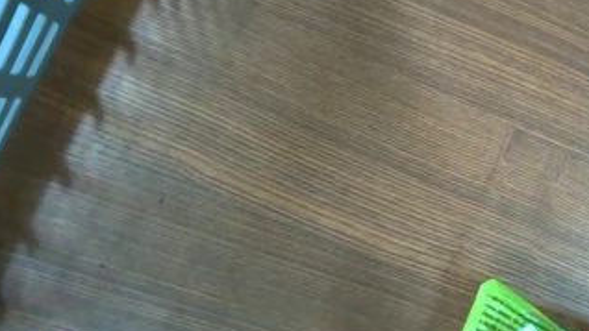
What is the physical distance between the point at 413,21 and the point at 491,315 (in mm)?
170

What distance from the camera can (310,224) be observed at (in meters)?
0.334

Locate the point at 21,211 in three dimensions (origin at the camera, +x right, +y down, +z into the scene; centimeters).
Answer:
(-13.5, 2.3, 32.9)

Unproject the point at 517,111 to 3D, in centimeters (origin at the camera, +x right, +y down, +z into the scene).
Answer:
(13.0, -3.1, 33.5)

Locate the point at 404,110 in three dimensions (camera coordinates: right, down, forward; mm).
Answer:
(62, -31, 332)

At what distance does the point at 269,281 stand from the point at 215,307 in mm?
31

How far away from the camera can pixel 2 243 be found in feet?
1.080

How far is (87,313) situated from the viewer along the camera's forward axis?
33.3 centimetres

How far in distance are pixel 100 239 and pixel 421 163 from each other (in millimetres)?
174

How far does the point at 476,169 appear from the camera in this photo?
1.101 feet

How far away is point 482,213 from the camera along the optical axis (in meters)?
0.337

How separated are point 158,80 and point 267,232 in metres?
0.098

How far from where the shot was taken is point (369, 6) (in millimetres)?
329

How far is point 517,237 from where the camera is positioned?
339 mm

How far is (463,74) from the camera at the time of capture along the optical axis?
13.10 inches

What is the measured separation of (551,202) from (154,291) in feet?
0.747

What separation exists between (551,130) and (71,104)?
0.861 ft

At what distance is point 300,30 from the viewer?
329 millimetres
